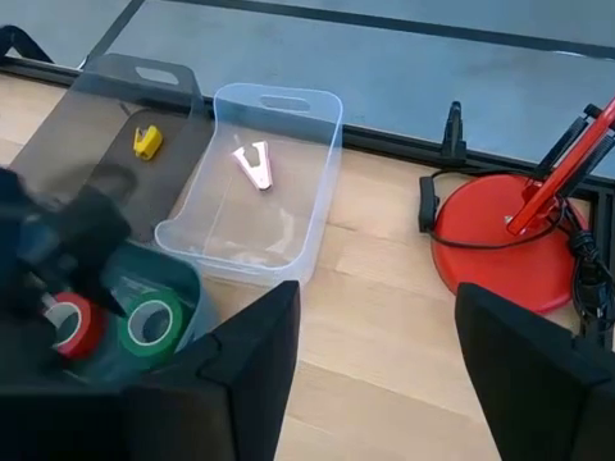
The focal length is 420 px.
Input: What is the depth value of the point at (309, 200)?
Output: Its depth is about 46.4 centimetres.
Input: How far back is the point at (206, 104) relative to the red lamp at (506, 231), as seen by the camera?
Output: The point at (206, 104) is farther by 18.8 centimetres.
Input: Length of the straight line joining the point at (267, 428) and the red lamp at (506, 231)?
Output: Best guess: 32.9 centimetres.
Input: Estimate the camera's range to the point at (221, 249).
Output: Estimated at 45.5 centimetres.
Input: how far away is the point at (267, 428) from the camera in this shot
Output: Depth: 7.8 centimetres.
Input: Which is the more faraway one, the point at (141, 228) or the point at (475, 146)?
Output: Farther: the point at (475, 146)
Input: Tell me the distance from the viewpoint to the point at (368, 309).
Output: It's about 40.0 centimetres away.
